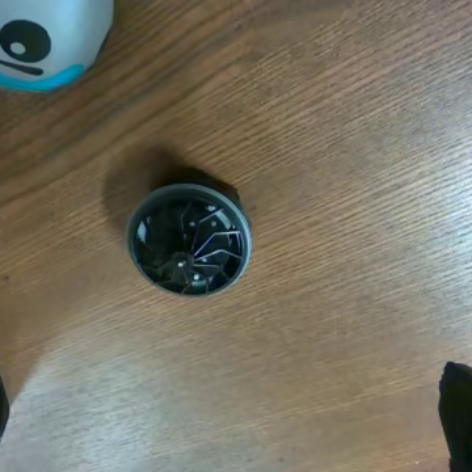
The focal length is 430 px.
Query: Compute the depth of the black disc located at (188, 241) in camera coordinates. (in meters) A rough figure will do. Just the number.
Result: 0.17
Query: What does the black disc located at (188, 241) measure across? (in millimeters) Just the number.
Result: 52
